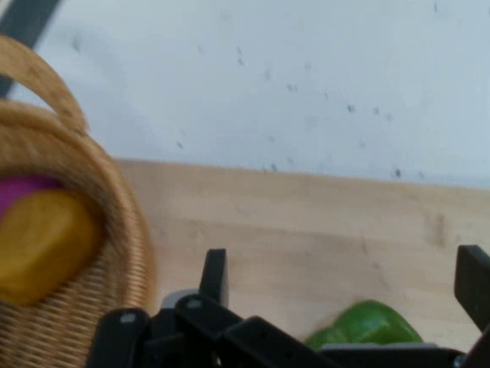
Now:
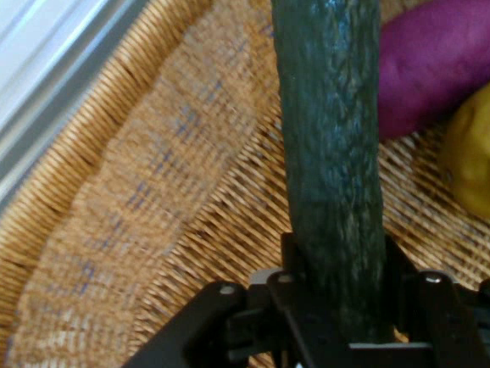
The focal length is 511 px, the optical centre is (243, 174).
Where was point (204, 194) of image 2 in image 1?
out of view
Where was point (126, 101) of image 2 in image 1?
out of view
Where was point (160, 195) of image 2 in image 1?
out of view
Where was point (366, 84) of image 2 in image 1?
out of view
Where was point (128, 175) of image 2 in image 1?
out of view
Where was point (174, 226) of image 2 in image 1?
out of view
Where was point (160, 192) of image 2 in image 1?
out of view
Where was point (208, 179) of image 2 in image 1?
out of view
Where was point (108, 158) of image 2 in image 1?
out of view
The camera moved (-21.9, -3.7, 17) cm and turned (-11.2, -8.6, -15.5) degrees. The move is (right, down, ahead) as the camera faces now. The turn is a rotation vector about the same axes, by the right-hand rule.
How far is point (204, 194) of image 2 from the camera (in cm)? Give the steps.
Match in image 1: out of view, so can't triangulate
Depth by eye ~ 26.5 cm
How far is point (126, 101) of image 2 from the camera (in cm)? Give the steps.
Match in image 1: out of view, so can't triangulate
Depth by eye ~ 22.9 cm
